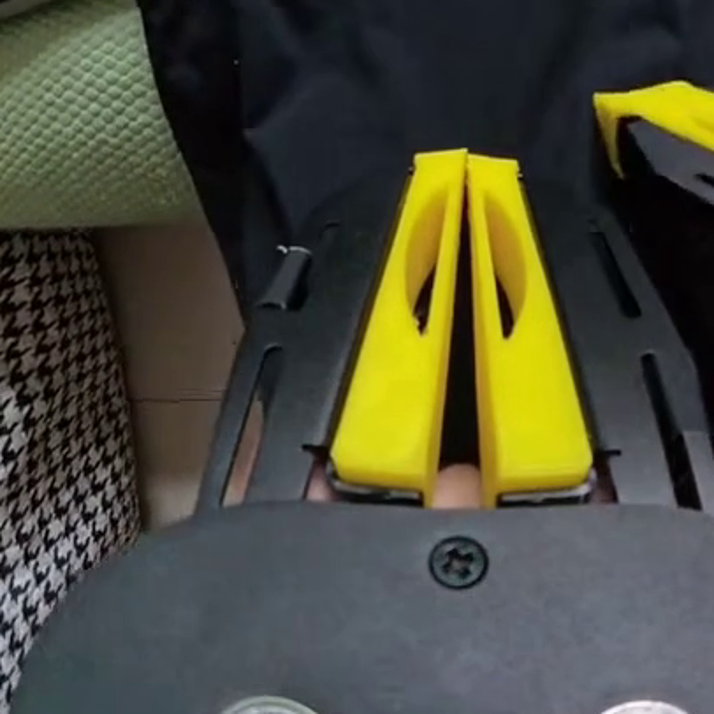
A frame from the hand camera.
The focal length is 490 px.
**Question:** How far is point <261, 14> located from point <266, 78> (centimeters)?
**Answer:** Estimated: 2.9 centimeters.

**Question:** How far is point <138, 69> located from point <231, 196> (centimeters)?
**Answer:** Estimated: 8.2 centimeters.

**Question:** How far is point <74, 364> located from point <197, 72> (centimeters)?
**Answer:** Estimated: 52.4 centimeters.

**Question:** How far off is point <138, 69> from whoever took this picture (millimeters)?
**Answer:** Its depth is about 203 millimeters.

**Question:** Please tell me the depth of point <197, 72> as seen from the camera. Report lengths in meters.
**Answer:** It's 0.187 meters away.

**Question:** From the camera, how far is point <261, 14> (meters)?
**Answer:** Around 0.173 meters.

